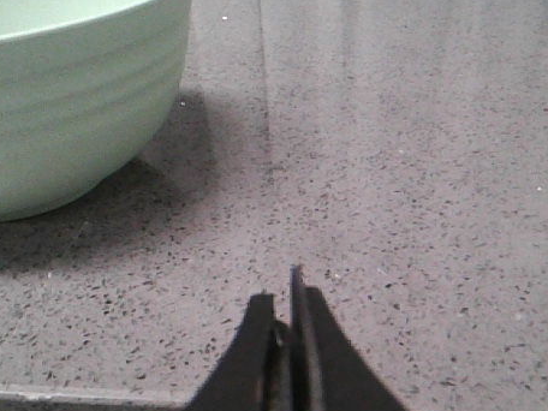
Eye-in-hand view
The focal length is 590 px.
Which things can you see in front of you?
I can see part of a pale green bowl, a speckled grey-pink counter and the dark fingers of my gripper.
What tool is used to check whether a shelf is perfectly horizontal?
A spirit level
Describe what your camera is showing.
A close view of a speckled stone-like counter with a pale green ridged bowl partly in view at the upper left and dark gripper fingers at the bottom.
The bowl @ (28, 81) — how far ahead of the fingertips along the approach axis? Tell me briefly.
About 100 mm, forward only.
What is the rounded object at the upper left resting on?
It is resting on a speckled countertop.
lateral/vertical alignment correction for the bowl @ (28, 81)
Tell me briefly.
87 mm to the left and 30 mm up to line up with the bowl @ (28, 81).
